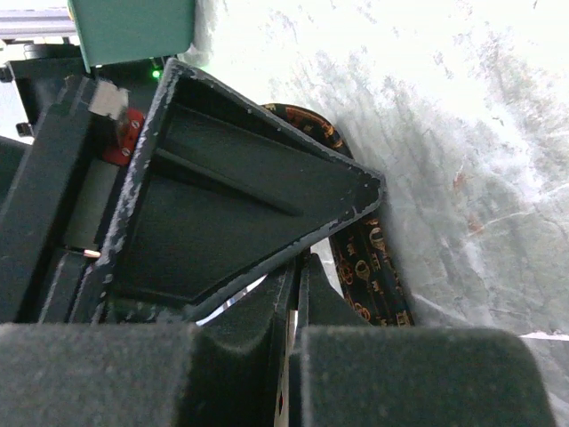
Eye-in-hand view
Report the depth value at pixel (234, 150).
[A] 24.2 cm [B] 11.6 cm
B
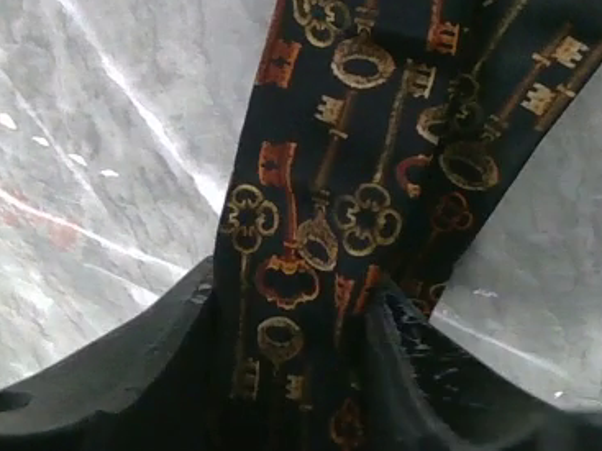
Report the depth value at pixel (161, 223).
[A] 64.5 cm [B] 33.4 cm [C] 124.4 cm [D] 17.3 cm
D
